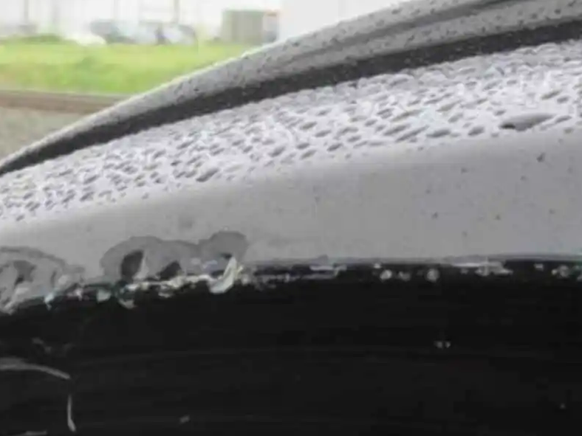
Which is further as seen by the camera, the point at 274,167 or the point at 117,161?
the point at 117,161

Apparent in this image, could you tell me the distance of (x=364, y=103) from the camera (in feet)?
2.73

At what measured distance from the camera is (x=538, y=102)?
703 millimetres

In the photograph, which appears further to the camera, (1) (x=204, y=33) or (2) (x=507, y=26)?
(1) (x=204, y=33)

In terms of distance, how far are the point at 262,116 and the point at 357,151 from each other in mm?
197

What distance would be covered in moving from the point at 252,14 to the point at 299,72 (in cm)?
3614

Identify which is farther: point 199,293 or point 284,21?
point 284,21

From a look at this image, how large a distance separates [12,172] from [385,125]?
56 cm

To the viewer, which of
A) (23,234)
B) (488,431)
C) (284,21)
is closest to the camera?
(488,431)

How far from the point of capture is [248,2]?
131ft

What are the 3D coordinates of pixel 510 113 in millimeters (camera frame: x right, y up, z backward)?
(120, 57, -695)

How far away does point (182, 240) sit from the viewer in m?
0.72

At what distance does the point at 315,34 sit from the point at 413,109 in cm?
36

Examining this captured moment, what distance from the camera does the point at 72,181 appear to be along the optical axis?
3.04 feet

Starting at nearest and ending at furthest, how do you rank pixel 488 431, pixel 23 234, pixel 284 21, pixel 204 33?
pixel 488 431 → pixel 23 234 → pixel 284 21 → pixel 204 33

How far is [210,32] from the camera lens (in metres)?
42.4

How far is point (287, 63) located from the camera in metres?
1.04

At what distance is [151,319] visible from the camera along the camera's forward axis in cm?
74

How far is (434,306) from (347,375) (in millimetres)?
88

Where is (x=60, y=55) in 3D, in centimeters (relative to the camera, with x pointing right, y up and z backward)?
(-561, 396, -2950)

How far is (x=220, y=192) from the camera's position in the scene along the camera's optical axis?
0.74 metres

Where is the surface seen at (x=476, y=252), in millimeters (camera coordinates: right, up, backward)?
(91, -17, -622)

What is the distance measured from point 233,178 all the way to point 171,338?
0.11 m
